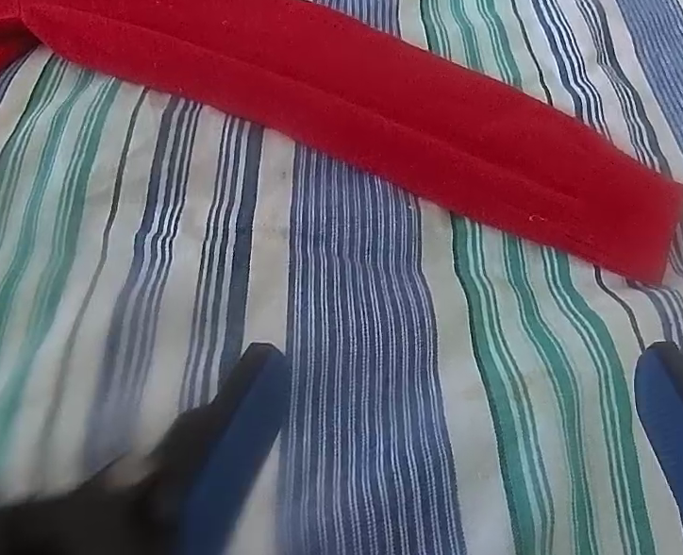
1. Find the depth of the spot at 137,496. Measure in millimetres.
Roughly 74 mm
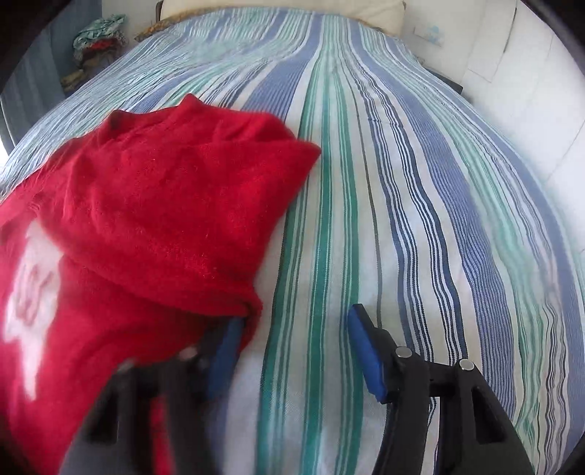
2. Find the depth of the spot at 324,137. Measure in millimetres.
Roughly 191 mm
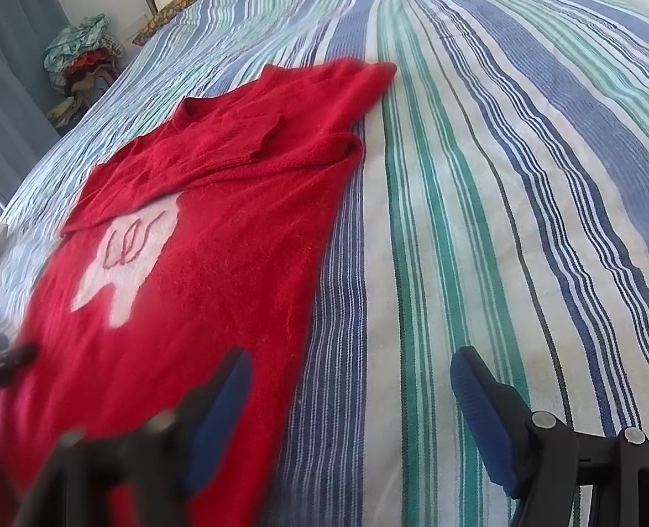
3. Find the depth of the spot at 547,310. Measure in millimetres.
Roughly 120 mm
